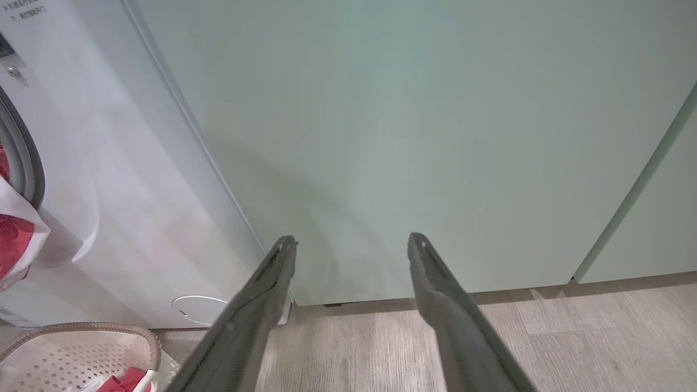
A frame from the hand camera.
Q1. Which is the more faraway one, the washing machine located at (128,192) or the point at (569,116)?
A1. the washing machine located at (128,192)

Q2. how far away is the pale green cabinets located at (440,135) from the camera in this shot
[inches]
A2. 9.3 in

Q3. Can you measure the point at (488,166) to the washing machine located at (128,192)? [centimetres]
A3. 34.9 cm

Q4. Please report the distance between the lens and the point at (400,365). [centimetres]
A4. 42.9 cm

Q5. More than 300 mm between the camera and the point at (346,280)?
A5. yes

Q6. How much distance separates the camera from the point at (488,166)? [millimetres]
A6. 258 mm

